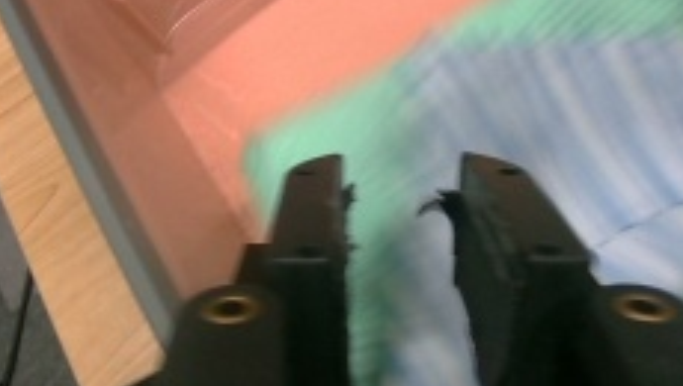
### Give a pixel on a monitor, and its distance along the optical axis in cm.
This image doesn't seem to have a monitor in it.

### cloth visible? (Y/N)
Y

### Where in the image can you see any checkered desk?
This photo doesn't show any checkered desk.

